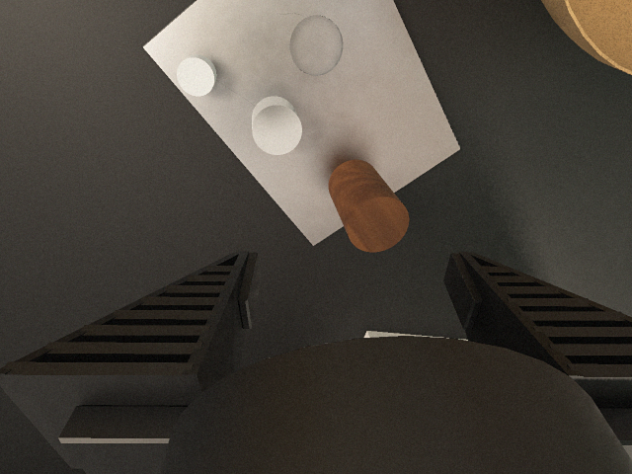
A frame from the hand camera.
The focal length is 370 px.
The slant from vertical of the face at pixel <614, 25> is 37 degrees.
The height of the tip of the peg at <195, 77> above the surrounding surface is 0.016 m.
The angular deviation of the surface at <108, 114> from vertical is 90 degrees.
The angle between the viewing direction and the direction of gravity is 33 degrees.
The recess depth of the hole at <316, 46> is 0.004 m.
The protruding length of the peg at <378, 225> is 0.059 m.
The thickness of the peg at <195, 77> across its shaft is 0.019 m.
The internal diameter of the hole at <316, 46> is 0.031 m.
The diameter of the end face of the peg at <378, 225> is 0.036 m.
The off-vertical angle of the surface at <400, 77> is 90 degrees.
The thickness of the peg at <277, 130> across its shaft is 0.028 m.
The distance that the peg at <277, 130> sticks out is 0.025 m.
